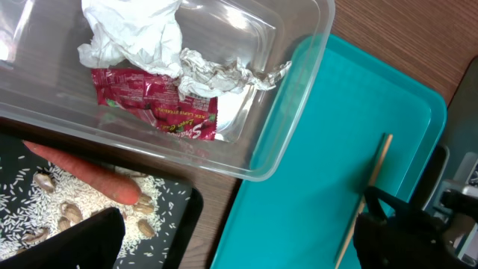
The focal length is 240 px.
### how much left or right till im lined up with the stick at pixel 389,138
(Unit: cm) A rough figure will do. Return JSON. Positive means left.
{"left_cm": -24}

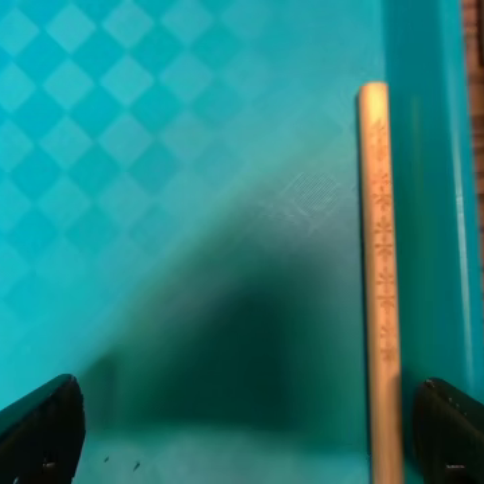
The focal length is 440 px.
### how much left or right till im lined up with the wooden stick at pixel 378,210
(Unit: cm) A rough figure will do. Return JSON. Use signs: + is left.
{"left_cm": -3}

